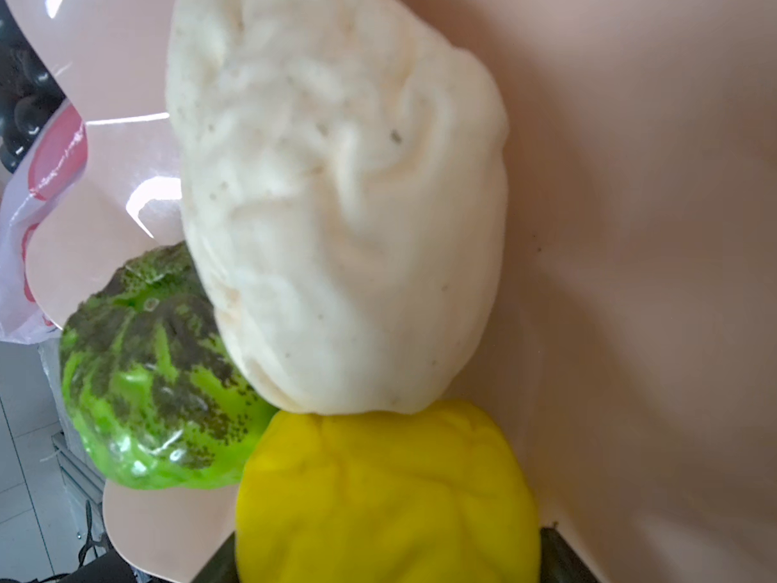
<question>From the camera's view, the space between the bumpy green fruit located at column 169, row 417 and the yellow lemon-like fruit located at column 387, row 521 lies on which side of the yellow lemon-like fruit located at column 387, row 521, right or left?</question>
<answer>left</answer>
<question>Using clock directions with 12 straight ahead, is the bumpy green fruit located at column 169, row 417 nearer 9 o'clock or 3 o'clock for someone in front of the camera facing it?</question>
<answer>3 o'clock</answer>
